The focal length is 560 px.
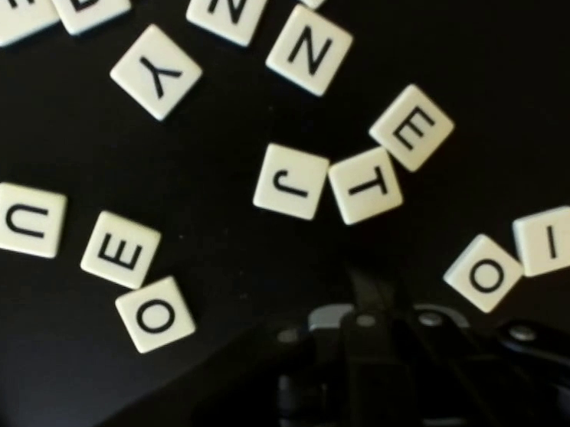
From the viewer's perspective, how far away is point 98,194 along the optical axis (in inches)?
6.34

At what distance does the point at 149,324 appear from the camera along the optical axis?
0.553 ft

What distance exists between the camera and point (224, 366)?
108 millimetres

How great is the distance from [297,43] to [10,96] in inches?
3.18

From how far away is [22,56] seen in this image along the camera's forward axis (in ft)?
0.498

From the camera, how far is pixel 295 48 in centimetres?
15.8

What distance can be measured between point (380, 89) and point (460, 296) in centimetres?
7.0

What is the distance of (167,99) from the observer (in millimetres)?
157

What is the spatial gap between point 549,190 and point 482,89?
1.52 inches

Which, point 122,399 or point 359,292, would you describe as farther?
point 122,399

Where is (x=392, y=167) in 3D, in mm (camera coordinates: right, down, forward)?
(32, -13, 168)

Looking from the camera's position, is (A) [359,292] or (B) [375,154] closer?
(A) [359,292]

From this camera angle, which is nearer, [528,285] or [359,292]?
[359,292]

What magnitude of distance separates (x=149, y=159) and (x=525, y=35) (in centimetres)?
11.5

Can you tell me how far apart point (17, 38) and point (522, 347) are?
146mm

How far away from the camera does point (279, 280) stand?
0.172 m

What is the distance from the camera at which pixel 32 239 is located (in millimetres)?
160

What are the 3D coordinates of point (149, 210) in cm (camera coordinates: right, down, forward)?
(-4.0, -0.1, 16.4)

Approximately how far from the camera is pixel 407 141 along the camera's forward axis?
168 millimetres

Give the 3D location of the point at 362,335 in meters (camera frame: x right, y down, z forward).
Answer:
(0.017, 0.026, 0.121)
